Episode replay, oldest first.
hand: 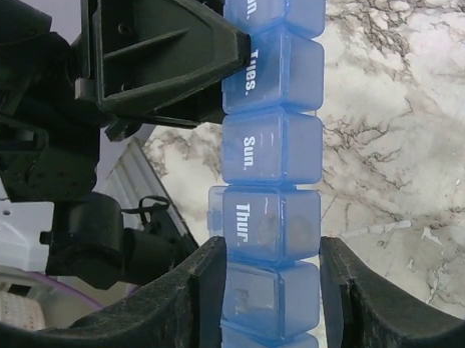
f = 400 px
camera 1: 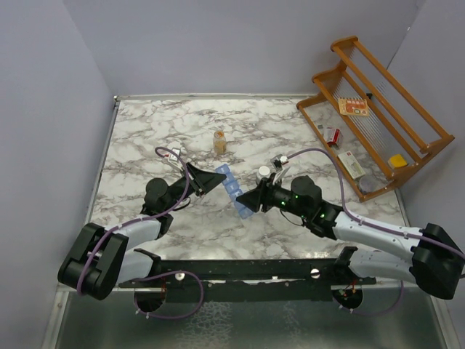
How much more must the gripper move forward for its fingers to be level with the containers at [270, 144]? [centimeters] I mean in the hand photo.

2.0 centimeters

